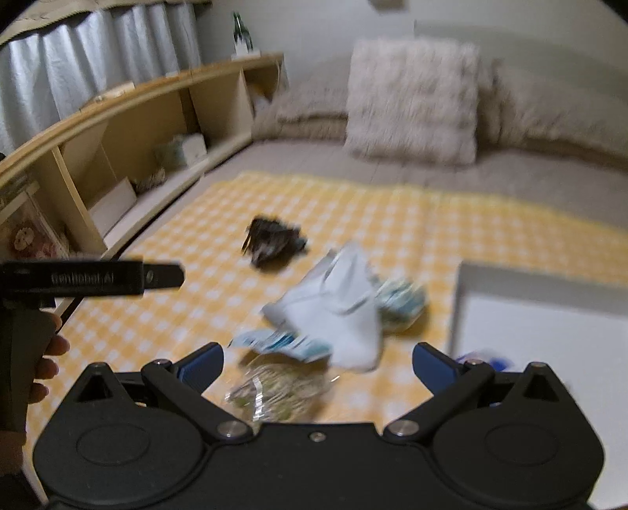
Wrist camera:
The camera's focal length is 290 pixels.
The depth of the box @ (542, 314) is 28.4 centimeters.
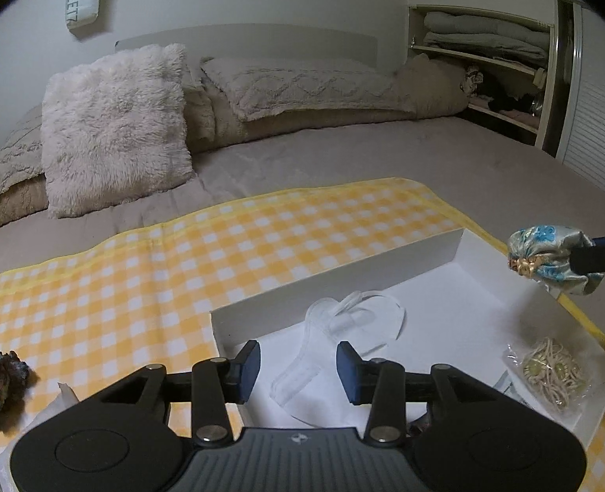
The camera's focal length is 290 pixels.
The depth of the yellow checked blanket @ (181, 268) is 34.6 centimeters.
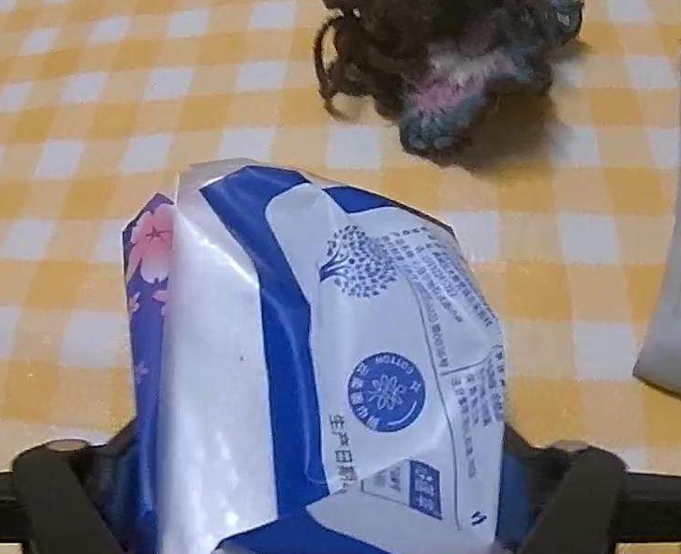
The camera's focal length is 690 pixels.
The depth of the blue-and-white tissue pack @ (321, 355) is 11.9 centimeters.
